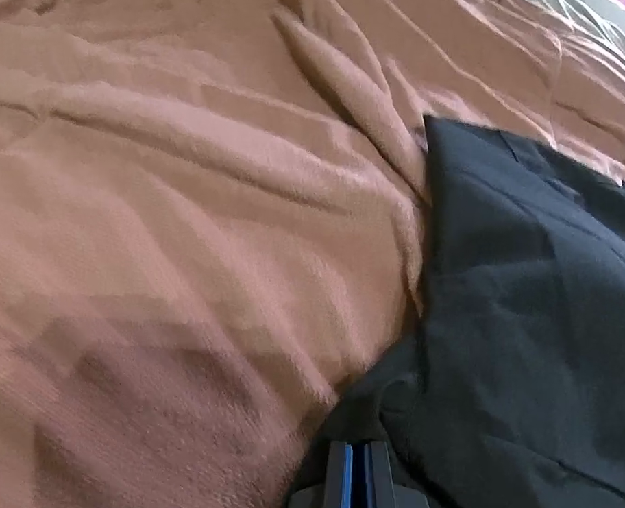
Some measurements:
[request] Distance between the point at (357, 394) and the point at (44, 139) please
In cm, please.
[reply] ~21.9 centimeters
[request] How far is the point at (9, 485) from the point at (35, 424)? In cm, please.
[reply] ~2.3 centimeters
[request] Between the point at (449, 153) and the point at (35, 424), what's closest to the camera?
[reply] The point at (35, 424)
